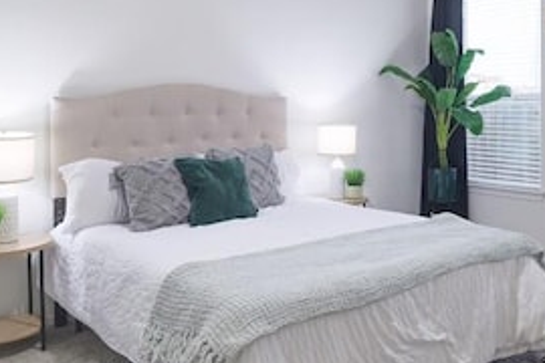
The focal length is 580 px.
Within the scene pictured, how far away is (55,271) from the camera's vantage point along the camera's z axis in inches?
134

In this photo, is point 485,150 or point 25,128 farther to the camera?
point 485,150

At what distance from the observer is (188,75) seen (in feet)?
13.1

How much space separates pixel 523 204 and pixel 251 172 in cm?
221

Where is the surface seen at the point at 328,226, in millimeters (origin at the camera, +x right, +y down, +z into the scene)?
(298, 225, 3004)

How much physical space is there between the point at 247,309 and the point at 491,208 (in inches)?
129

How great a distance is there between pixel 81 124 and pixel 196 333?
75.2 inches

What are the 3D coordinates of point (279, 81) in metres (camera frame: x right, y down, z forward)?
(0.07, -0.75, 4.37)

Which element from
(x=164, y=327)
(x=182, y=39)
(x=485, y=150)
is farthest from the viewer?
(x=485, y=150)

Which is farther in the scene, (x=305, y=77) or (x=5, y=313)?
(x=305, y=77)

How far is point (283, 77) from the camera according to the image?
14.4ft

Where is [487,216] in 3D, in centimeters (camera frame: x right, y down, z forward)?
(180, 30, 466)

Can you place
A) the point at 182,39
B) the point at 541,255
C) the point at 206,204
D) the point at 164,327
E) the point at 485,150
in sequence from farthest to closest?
the point at 485,150, the point at 182,39, the point at 206,204, the point at 541,255, the point at 164,327

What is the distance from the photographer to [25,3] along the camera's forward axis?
3461 mm

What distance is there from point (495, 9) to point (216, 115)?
2.43 meters

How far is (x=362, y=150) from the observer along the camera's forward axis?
4.84 meters

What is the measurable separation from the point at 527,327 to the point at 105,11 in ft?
9.71

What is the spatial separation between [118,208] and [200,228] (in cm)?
53

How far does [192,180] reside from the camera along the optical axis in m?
3.31

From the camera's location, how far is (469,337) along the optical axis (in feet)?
8.02

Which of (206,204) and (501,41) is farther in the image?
(501,41)

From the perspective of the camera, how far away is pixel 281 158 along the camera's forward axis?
3.99 metres

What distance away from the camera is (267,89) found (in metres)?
4.32
